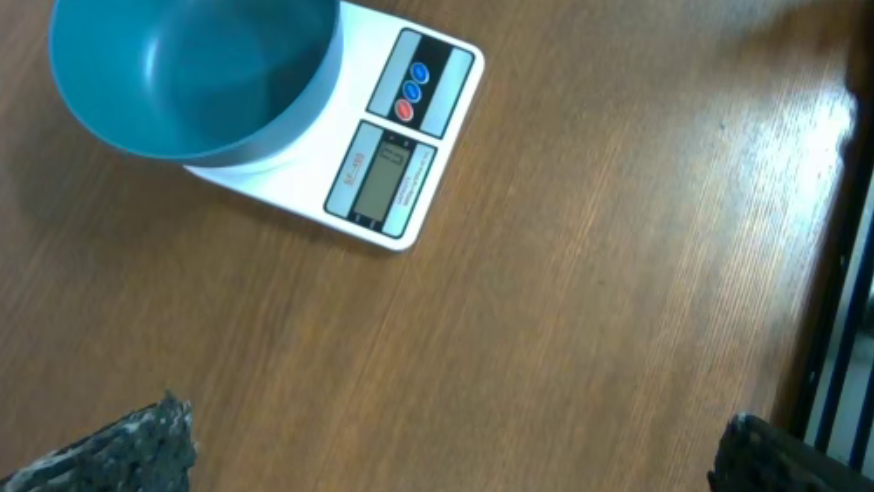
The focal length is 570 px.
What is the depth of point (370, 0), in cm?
42.6
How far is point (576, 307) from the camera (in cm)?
36.7
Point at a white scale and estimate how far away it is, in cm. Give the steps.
Pixel: (355, 177)
Edge pixels: (300, 214), (377, 12)
Apparent span = sqrt((377 - 300)^2 + (214 - 12)^2) = 216 px
Real span: about 15.3 cm
Depth = focal length * real span / apparent span = 570 * 15.3 / 216 = 40.4 cm
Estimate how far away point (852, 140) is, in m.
0.38
